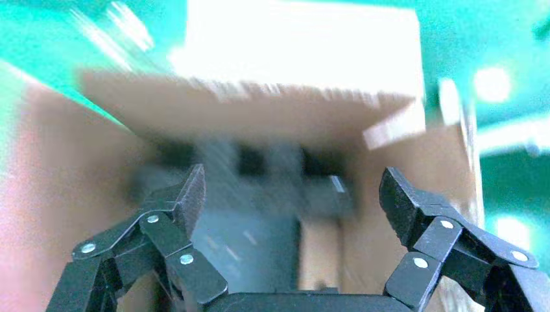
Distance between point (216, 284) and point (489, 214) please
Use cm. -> 52.1 centimeters
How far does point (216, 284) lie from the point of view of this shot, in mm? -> 74 millimeters
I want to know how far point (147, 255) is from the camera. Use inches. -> 3.9 inches
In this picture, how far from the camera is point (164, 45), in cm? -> 42.4 centimeters
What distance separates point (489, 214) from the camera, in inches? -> 17.7 inches
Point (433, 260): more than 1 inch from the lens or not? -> yes
